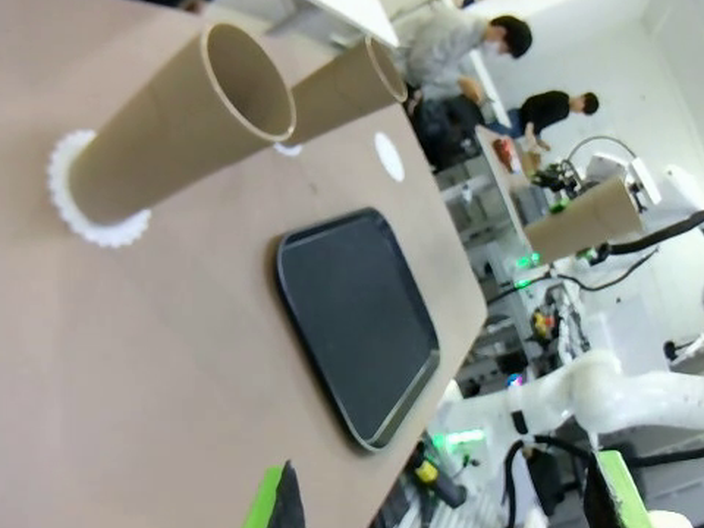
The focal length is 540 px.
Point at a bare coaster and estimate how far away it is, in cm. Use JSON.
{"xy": [389, 156], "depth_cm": 98.1}
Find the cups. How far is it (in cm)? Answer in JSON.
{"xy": [178, 119], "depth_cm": 27.9}
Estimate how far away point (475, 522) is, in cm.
111.1
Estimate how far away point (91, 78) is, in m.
0.375
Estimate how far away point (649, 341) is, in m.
2.430
